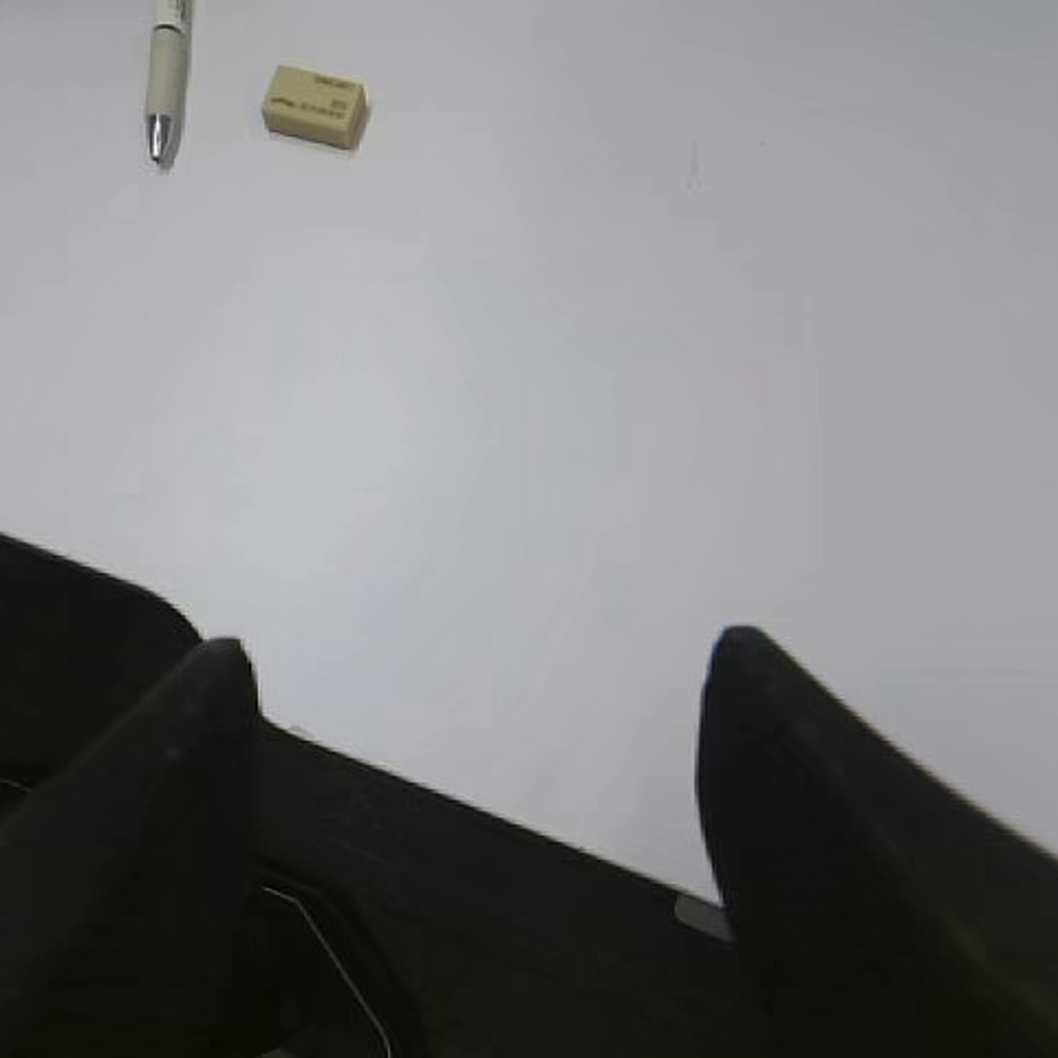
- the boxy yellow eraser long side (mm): 34
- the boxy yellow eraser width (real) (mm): 23
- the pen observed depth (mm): 386
